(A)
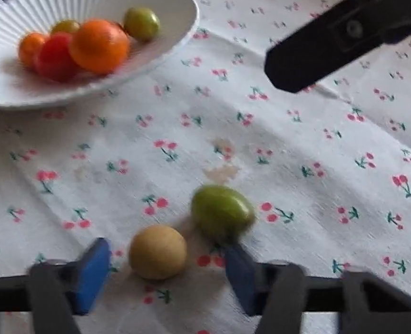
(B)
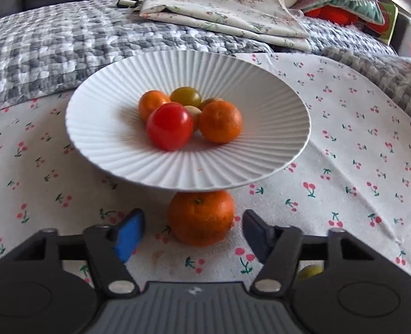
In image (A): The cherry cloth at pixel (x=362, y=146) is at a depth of 0.225 metres.
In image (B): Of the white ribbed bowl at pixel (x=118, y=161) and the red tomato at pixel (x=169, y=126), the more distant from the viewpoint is the red tomato.
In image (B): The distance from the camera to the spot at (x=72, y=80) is 0.260 metres.
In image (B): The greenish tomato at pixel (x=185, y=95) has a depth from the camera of 0.234 metres.
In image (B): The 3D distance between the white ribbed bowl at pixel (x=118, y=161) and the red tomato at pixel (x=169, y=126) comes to 0.049 metres.
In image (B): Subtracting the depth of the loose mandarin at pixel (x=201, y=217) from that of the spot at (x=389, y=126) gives 0.126 metres.
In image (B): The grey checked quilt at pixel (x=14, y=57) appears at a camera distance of 0.232 metres.
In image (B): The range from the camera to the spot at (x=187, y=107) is 0.218 metres.
